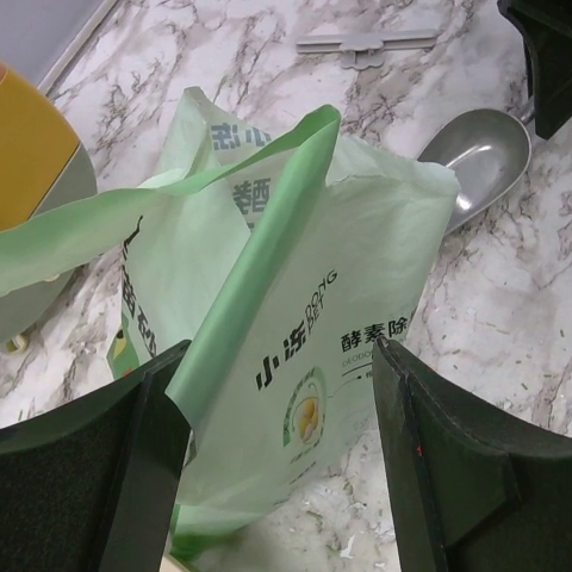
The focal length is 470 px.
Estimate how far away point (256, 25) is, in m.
0.539
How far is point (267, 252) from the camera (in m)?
0.136
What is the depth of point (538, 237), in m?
0.400
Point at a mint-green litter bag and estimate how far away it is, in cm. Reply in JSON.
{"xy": [284, 304], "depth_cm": 18.0}
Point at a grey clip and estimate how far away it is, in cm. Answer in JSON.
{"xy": [360, 50], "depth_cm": 49.0}
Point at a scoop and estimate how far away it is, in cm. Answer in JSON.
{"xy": [485, 143], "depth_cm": 40.9}
